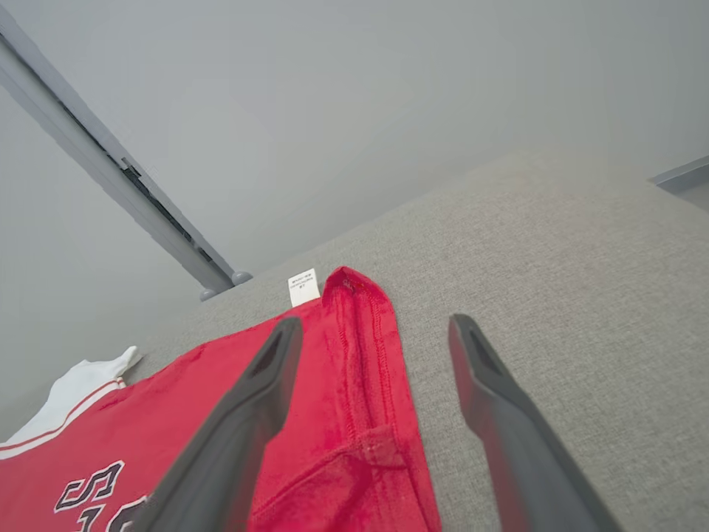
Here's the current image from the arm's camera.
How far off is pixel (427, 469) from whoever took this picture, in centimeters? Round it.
Around 16 cm
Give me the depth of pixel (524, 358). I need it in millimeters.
Around 187 mm
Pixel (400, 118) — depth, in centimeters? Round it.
Around 58 cm
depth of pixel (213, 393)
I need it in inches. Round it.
Around 10 in
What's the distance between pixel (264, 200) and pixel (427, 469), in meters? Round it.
Around 0.55 m
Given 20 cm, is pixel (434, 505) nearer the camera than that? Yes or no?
Yes
